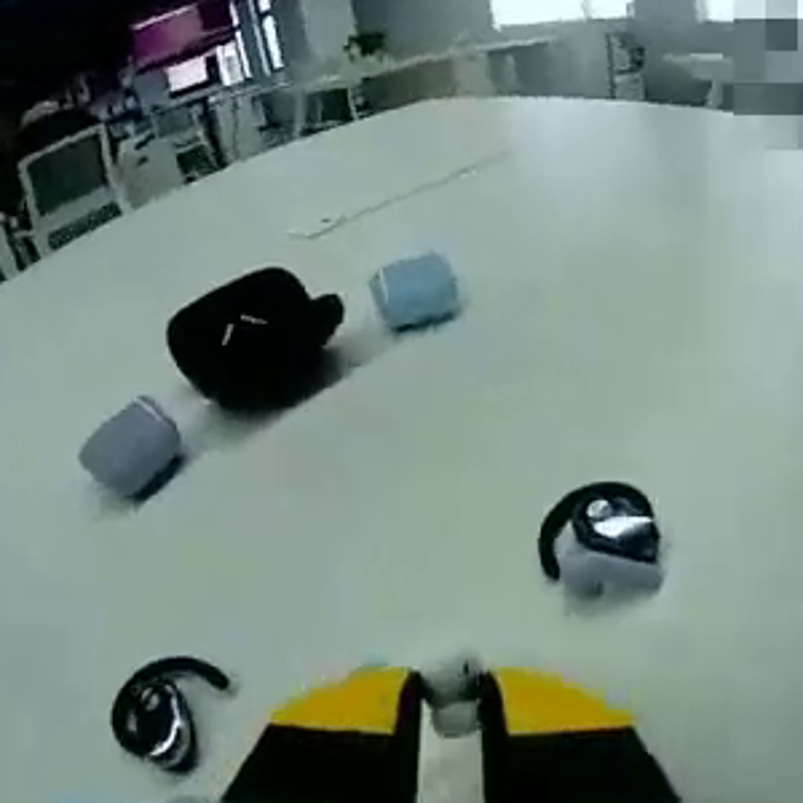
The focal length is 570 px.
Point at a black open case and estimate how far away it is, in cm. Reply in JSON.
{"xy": [250, 335], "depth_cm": 27.9}
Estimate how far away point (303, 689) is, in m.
0.163
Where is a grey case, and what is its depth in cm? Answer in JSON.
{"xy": [129, 448], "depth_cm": 24.5}
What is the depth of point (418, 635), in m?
0.175
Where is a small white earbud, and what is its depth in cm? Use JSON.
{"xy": [451, 683], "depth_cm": 10.7}
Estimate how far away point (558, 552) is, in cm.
18.7
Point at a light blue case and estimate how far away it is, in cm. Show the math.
Position in the image: (416, 290)
Edges: (376, 302), (459, 281)
Apparent size = √((459 - 376)² + (302 - 281)²) = 86 px
Actual size ≈ 5.1 cm
Distance from the camera = focal length × actual size / apparent size = 570 × 5.1 / 86 = 33.8 cm
